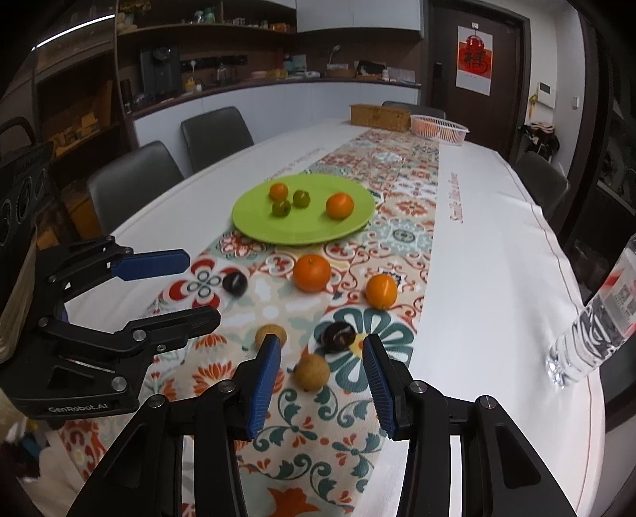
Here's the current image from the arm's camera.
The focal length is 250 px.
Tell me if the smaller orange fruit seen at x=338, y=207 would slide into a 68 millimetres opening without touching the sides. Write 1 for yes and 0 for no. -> 1
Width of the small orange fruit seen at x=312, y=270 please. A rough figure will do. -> 39 millimetres.
